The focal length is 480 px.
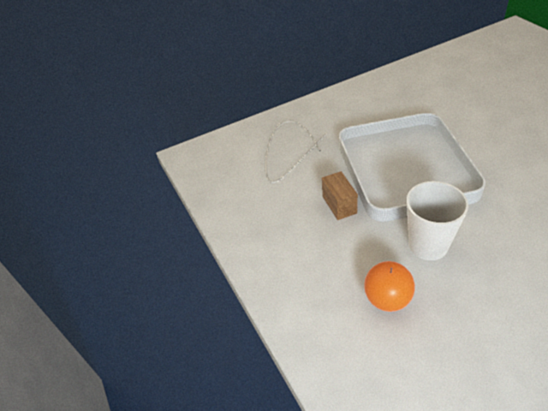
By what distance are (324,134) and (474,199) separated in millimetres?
321

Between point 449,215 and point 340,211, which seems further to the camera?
point 340,211

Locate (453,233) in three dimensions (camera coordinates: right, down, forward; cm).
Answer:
(25.8, 4.0, 67.0)

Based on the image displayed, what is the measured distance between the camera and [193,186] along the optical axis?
896 millimetres

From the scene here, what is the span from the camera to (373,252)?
2.443 feet

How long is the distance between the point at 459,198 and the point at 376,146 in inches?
10.42

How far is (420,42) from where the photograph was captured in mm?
2501

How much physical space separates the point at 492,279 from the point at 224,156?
1.761 feet

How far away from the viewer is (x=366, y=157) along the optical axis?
2.942 ft

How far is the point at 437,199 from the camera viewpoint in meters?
0.715

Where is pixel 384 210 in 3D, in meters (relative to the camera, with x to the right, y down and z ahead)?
(0.179, 0.008, 0.766)

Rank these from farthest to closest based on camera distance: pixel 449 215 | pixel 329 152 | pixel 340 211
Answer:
pixel 329 152 → pixel 340 211 → pixel 449 215

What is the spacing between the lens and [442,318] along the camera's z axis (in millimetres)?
651

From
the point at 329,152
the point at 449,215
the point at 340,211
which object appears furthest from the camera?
the point at 329,152

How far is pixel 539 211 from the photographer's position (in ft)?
2.510

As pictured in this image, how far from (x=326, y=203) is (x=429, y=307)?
256mm

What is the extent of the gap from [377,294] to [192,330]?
3.070ft

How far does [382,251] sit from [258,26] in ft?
7.733

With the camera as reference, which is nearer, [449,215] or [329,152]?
[449,215]

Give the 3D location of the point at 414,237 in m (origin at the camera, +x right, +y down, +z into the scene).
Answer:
(0.210, 0.048, 0.698)

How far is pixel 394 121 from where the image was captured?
0.931m

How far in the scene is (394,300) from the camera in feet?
2.062
